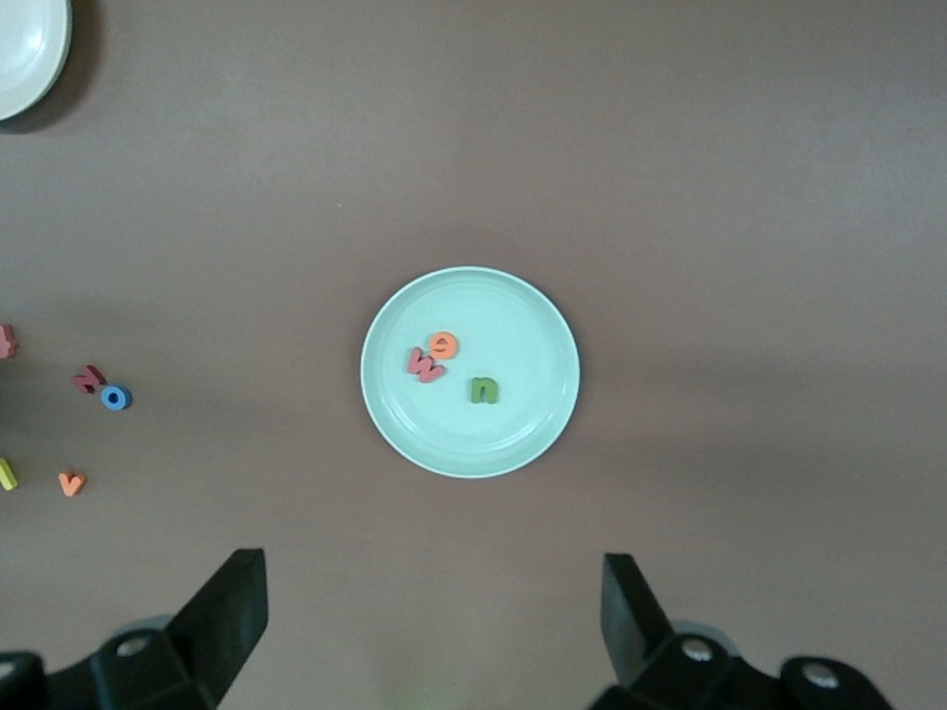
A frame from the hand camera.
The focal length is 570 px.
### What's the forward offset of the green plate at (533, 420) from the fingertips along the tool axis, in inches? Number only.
15

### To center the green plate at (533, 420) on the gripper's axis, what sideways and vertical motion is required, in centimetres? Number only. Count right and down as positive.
(7, 4)

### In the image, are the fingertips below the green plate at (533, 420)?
yes

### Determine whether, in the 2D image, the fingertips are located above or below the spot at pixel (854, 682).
above

